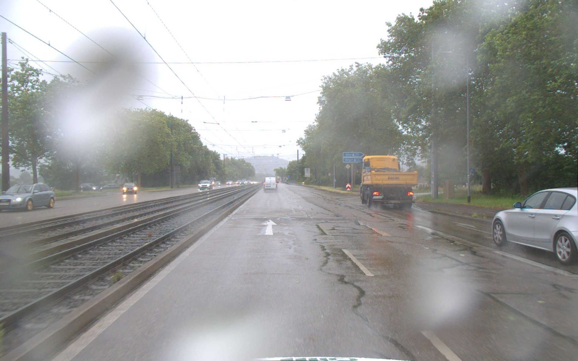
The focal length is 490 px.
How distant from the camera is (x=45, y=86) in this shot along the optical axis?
164ft

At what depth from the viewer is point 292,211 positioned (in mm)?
23840

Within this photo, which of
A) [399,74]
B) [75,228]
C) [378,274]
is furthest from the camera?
[399,74]

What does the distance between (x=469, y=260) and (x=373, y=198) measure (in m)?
16.9

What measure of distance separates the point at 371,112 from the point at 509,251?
55.5 m

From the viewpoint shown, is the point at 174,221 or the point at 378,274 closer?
the point at 378,274

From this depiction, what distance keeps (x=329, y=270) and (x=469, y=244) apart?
5126mm

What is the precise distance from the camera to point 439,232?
48.0ft

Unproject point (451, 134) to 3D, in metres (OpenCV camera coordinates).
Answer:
(11.66, -3.07, 35.88)

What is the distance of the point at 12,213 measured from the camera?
2549 cm

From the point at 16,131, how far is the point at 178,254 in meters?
42.2

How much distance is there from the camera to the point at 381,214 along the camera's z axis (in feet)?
70.9

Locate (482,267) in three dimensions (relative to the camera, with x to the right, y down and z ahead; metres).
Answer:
(3.41, 1.55, 8.80)

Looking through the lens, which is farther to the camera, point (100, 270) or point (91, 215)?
point (91, 215)

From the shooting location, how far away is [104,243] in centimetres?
1264

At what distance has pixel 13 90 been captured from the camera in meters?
47.3

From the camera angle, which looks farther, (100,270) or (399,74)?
(399,74)

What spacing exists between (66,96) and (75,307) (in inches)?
1905

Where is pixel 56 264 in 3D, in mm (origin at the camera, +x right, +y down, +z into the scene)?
(-4814, 1677, 9852)

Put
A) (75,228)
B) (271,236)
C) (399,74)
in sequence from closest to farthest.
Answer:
(271,236) → (75,228) → (399,74)

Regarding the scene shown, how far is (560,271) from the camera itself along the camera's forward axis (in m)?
8.46

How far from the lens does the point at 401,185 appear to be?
1020 inches

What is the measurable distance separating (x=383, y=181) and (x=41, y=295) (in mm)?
20586
